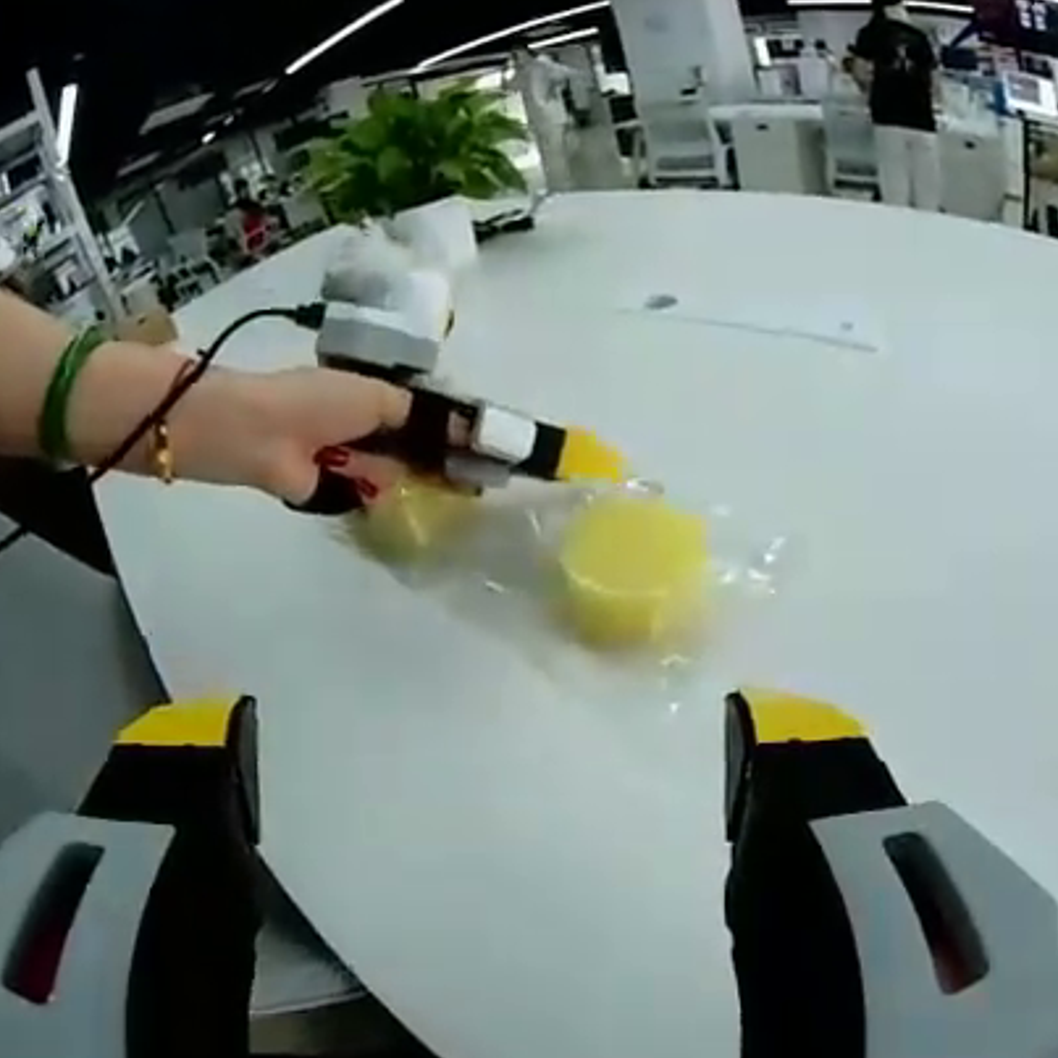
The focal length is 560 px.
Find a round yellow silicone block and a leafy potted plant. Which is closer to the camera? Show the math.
Round yellow silicone block: at (634, 552), depth: about 26.7 cm
Leafy potted plant: at (408, 164), depth: about 72.5 cm
Compare the depths: 26.7 < 72.5
Closer to the camera: round yellow silicone block
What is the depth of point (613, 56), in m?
4.315
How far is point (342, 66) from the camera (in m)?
4.724
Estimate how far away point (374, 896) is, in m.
0.186
